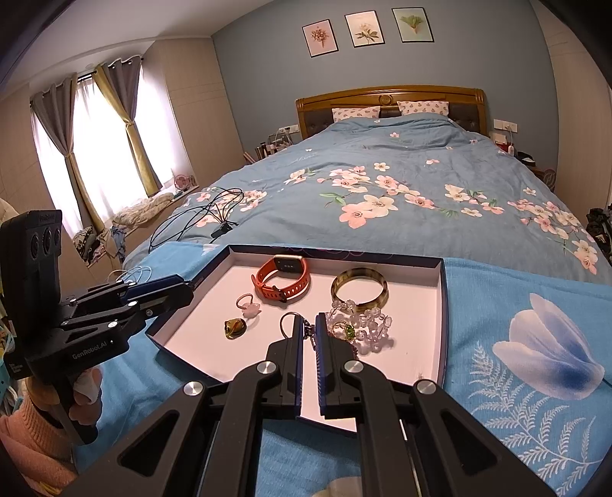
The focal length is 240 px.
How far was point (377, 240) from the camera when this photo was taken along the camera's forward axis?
17.53 inches

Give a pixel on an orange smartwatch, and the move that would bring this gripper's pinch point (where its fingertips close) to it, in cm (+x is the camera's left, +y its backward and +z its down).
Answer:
(283, 279), offset (3.1, -17.0, -1.8)

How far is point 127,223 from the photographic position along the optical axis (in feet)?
5.447

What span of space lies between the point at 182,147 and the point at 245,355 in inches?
100.49

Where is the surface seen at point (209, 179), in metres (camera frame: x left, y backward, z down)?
(1.103, -2.367, -0.968)

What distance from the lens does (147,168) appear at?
1905 mm

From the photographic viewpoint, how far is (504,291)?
19.1 centimetres

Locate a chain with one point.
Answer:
[289,323]

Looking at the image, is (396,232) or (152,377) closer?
(152,377)

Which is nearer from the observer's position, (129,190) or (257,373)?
(257,373)

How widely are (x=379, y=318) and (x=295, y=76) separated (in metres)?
2.563

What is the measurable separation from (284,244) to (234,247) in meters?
0.175

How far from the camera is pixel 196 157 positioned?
7.051 ft

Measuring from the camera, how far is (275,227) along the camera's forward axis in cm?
55.2

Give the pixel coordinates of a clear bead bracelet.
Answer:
(363, 325)

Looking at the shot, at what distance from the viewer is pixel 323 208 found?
1.785ft

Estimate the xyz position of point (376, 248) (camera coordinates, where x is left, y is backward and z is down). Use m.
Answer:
(-0.133, -0.439, -0.032)

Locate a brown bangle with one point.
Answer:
[360, 289]

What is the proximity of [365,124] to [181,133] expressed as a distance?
180.7 centimetres

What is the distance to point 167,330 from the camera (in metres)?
0.250

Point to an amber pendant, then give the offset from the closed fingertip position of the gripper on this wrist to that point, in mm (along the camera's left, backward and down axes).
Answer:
[234, 328], offset (79, -109, 32)

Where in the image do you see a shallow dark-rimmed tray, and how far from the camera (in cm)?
(442,306), 18.9 cm
